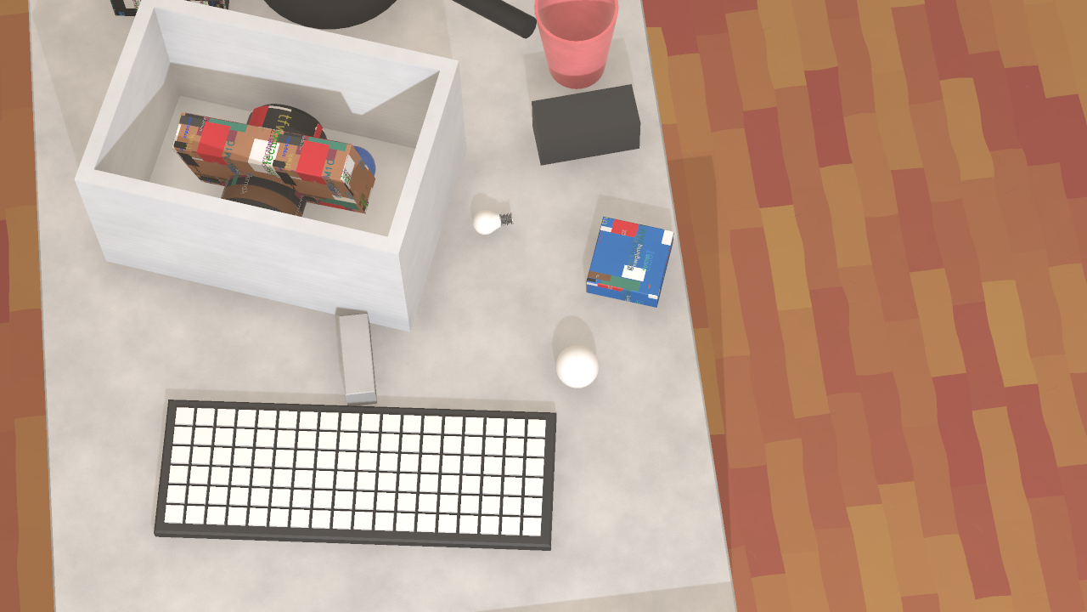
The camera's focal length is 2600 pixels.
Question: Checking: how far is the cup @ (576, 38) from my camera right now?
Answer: 2.55 m.

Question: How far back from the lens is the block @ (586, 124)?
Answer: 2.46 m.

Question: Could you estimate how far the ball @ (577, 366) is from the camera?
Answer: 2.38 m.

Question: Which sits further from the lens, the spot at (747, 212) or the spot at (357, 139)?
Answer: The spot at (747, 212).

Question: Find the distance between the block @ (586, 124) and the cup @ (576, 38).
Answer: 0.13 m.

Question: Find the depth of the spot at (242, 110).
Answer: 2.53 m.

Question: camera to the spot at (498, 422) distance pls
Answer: 2.38 m.

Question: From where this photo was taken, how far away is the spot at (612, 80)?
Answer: 2.54 m.

